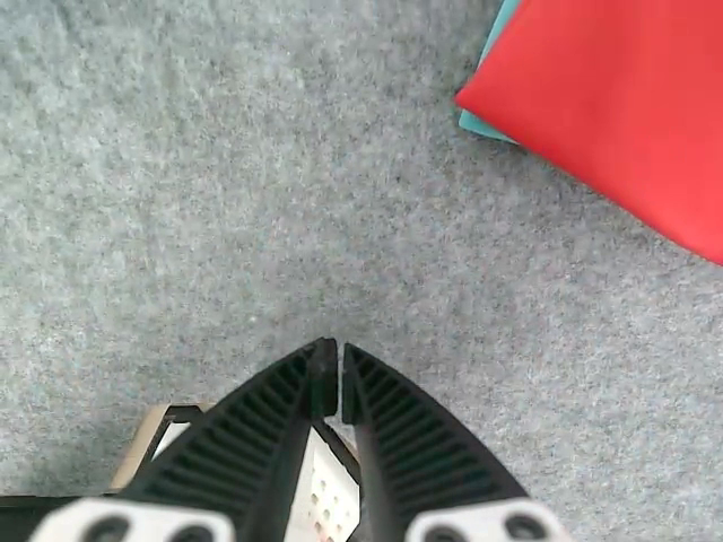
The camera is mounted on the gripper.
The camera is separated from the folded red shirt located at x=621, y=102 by 0.164 m.
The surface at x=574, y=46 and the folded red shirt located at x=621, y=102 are 0.024 m apart.
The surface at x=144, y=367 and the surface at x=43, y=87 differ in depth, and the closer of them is the surface at x=43, y=87.
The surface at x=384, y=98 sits 0.194 m from the camera.
